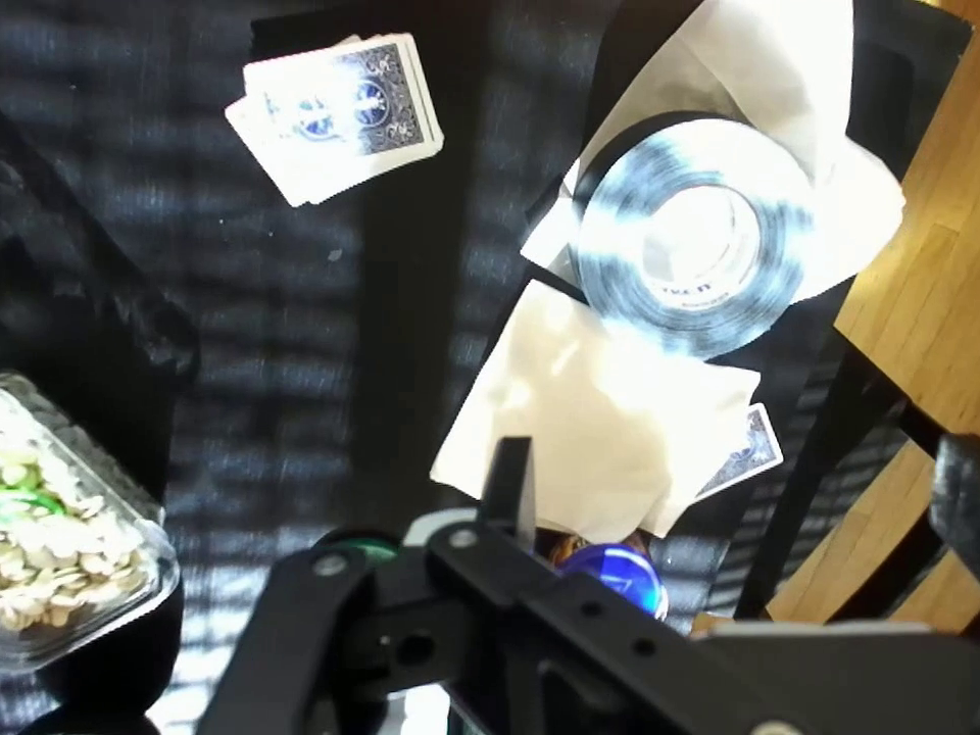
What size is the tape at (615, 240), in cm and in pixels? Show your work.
True size ≈ 14.3 cm
Edge pixels: (645, 337), (755, 131)
Apparent size = √((755 − 645)² + (337 − 131)²) = 234 px
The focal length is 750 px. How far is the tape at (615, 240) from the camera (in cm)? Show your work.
Distance = focal length × true size ÷ apparent size = 750 × 14.3 ÷ 234 = 45.8 cm
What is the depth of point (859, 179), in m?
0.511
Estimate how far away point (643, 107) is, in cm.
47.1
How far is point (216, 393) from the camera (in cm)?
50.3
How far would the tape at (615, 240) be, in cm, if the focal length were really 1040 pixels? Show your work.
Distance = focal length × true size ÷ apparent size = 1040 × 14.3 ÷ 234 = 63.6 cm
